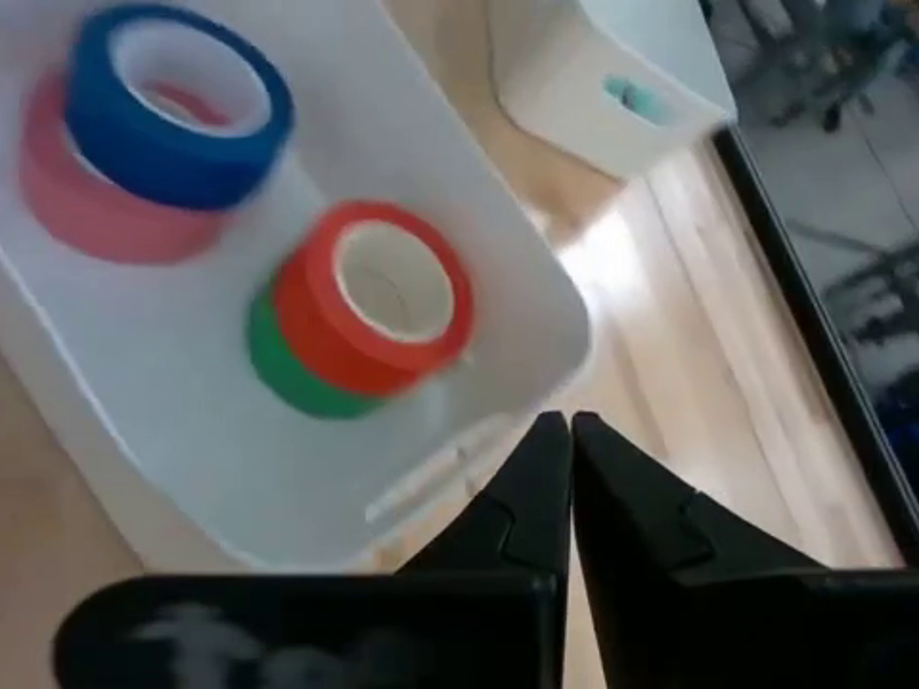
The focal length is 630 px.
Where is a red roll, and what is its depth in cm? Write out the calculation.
Position in the image: (376, 309)
Edge pixels: (302, 247), (453, 360)
Size in pixels = √((453 - 302)² + (360 - 247)²) = 189 px
Physical size ≈ 5.7 cm
Distance from the camera = focal length · physical size / size in pixels = 630 · 5.7 / 189 = 19.0 cm
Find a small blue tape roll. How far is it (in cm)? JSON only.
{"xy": [184, 163], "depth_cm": 17.8}
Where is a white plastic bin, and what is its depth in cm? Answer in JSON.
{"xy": [240, 485], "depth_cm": 19.3}
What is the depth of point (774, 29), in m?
3.230
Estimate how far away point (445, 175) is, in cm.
22.3
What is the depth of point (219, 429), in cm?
19.6
